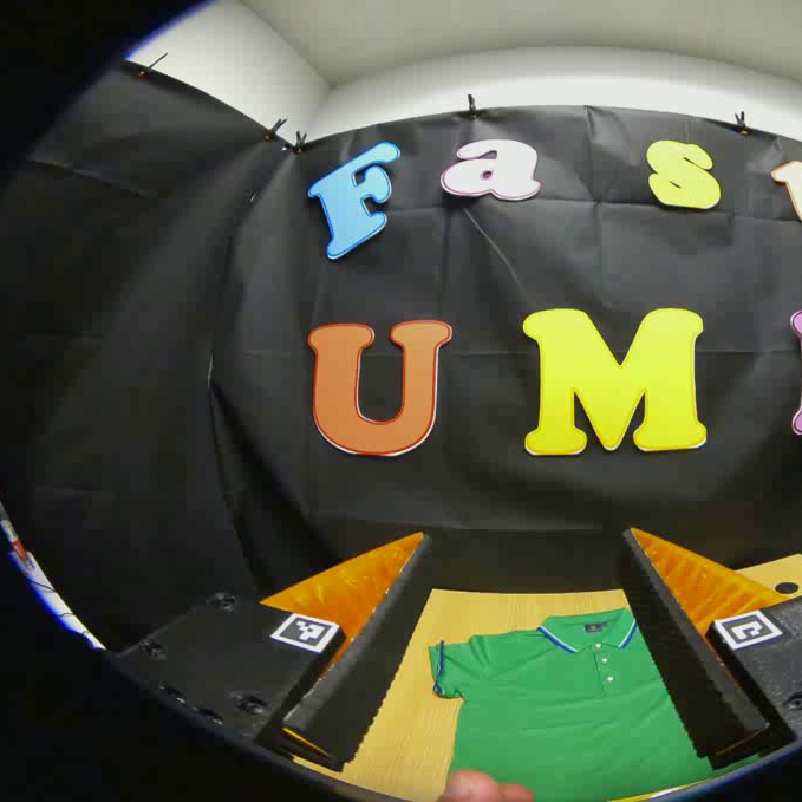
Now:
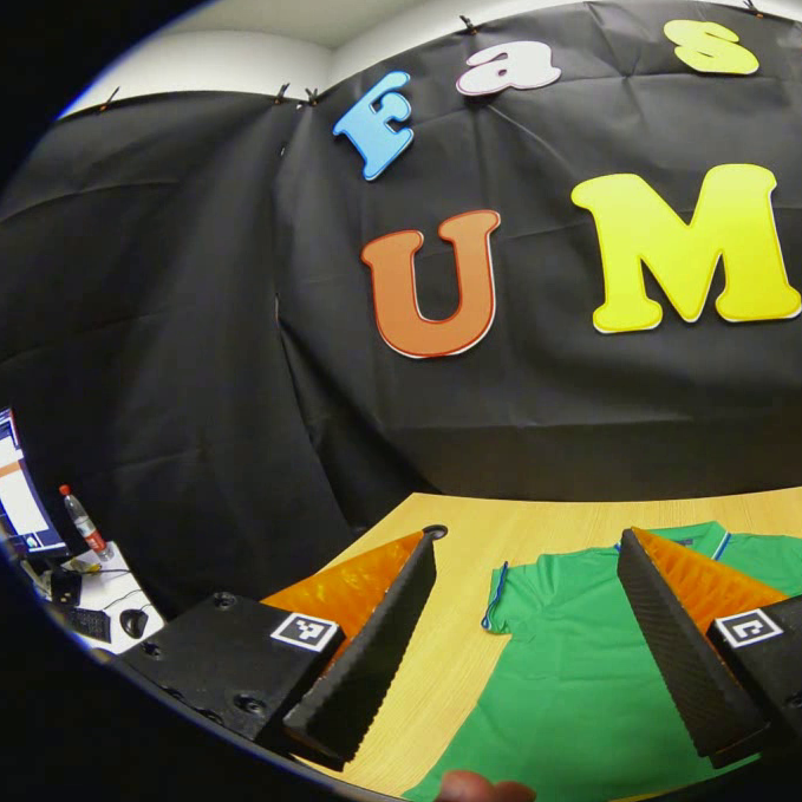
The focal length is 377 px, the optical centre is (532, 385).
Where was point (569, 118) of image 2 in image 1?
[536, 242]
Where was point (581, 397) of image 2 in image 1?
[504, 507]
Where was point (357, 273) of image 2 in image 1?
[301, 354]
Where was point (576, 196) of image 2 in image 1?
[527, 326]
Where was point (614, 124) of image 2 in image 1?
[574, 255]
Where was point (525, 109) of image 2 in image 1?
[497, 222]
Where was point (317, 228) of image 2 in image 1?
[270, 295]
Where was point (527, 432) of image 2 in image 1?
[450, 534]
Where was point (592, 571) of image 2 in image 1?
[523, 648]
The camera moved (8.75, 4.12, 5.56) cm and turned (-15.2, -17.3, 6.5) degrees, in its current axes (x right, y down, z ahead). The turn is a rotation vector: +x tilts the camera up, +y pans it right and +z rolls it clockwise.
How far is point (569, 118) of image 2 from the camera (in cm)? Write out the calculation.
Match in image 1: (536, 242)
Lens distortion: too large to triangulate
Depth ≈ 50.2 cm
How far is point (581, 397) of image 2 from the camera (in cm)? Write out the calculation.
Match in image 1: (504, 507)
Lens distortion: too large to triangulate
Depth ≈ 60.4 cm
